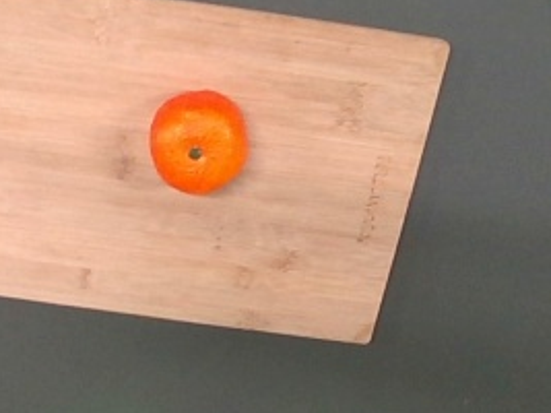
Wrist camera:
Question: Estimate the camera's range to the surface at x=543, y=137. Roughly is fine. Reply in plain English.
Answer: Close to 62 cm.

Question: Find the distance between the orange at x=199, y=141 and the camera. Roughly is fine. Reply in plain English.
Answer: Estimated at 53 cm.

Question: What's the depth to the surface at x=234, y=5? Roughly is fine. Reply in plain English.
Answer: The surface at x=234, y=5 sits about 57 cm away.

Question: Which one is more distant from the lens: the surface at x=322, y=395 or the surface at x=116, y=93? Reply in plain English.
Answer: The surface at x=322, y=395 is the farther one.

